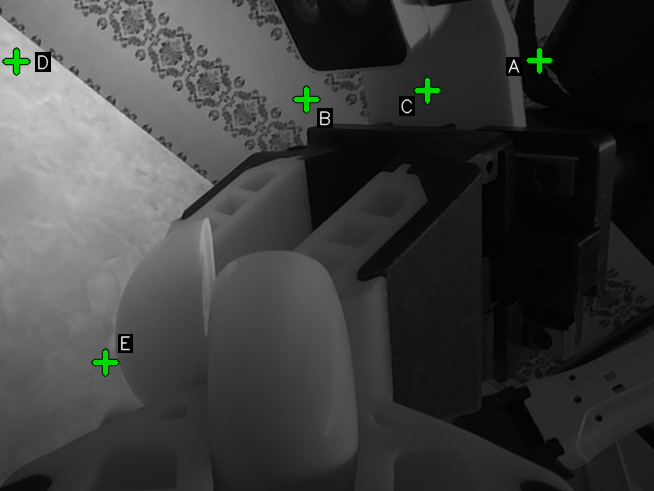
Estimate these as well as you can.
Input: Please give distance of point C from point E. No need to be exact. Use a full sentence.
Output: Point E lies at a distance from point C of about 32 centimeters.
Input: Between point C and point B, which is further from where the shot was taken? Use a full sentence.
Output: Between point B and point C, the object deeper in the scene is point B.
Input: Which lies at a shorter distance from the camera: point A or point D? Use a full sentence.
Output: Comparing point A and point D, the smaller distance from the camera belongs to point A.
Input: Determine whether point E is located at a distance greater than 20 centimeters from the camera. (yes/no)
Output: Yes
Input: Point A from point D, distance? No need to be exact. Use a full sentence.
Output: Measured in 3D, the distance from point A to point D is 55 centimeters.
